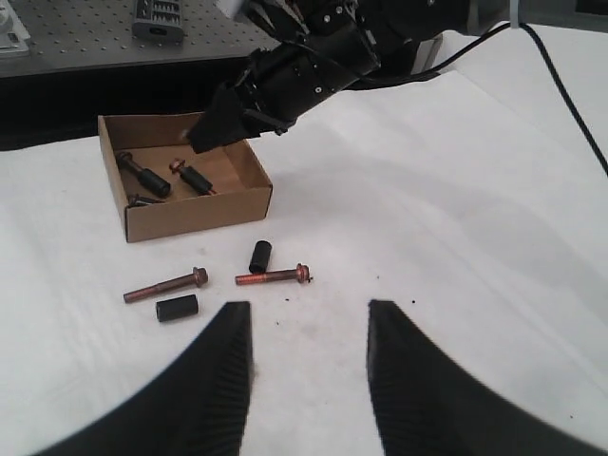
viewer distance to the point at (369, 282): 48.8 centimetres.
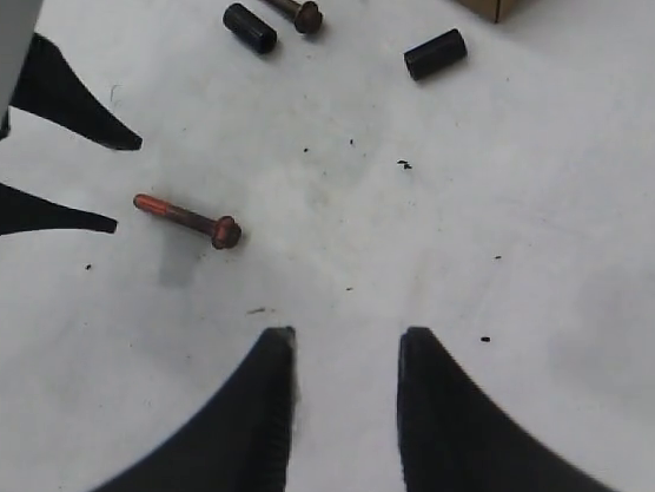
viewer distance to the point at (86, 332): 35.9 centimetres.
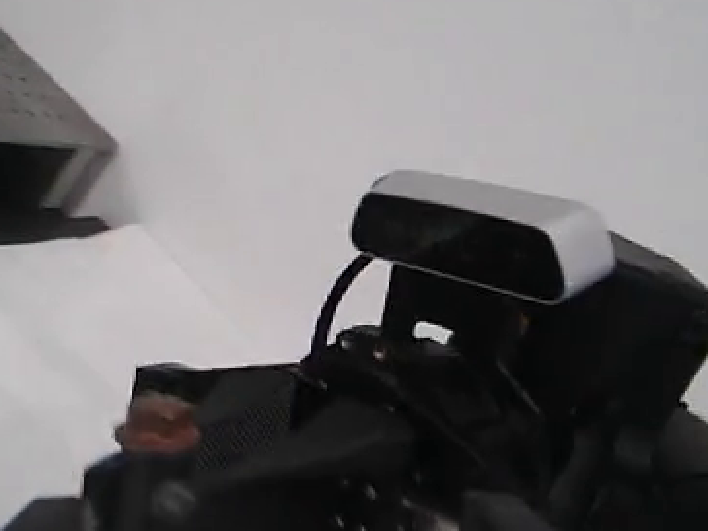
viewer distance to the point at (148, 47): 87.8 centimetres.
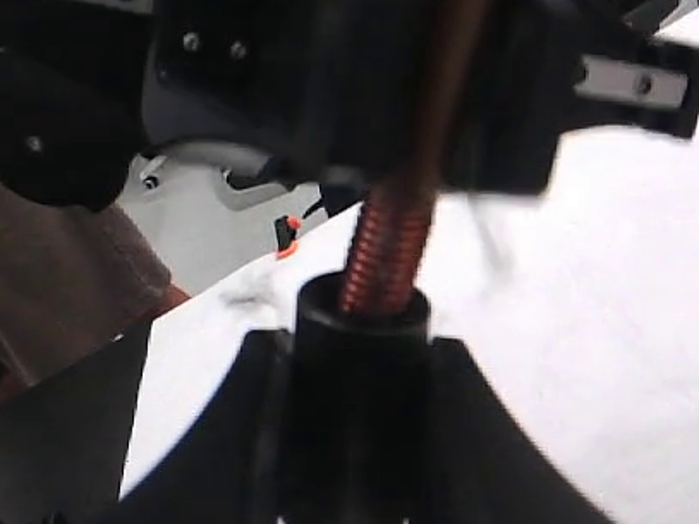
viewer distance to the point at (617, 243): 48.3 centimetres.
